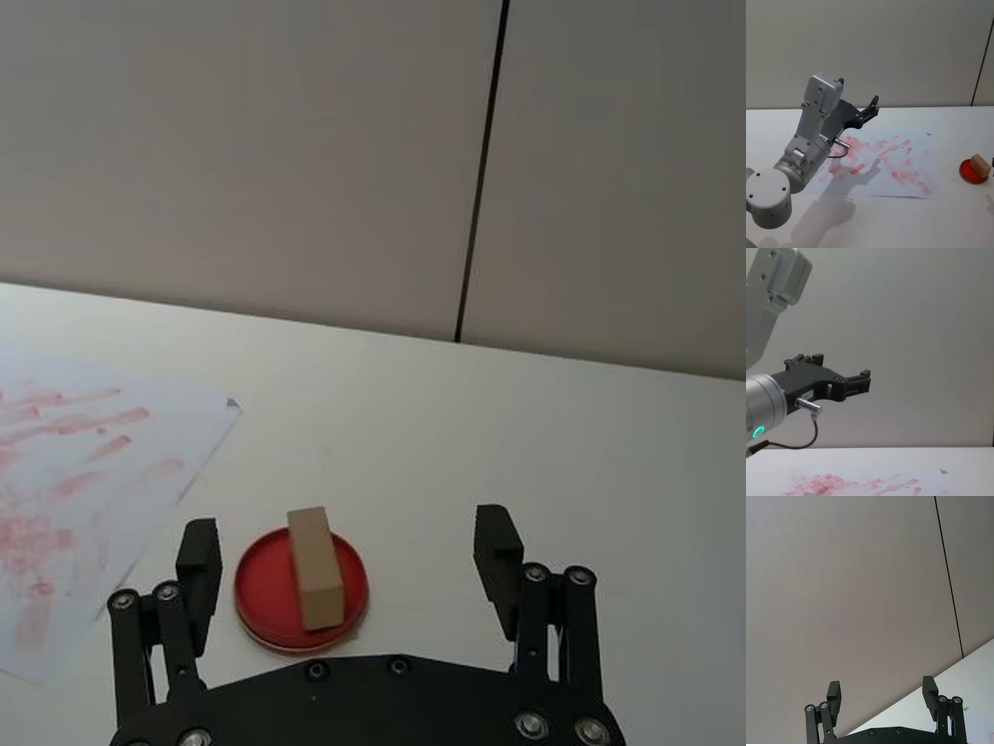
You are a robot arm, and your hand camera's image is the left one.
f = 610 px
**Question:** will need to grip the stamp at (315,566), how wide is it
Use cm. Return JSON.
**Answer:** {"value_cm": 1.9}

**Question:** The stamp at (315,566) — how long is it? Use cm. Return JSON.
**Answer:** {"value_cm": 5.3}

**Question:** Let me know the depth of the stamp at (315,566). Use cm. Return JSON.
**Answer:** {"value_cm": 26.4}

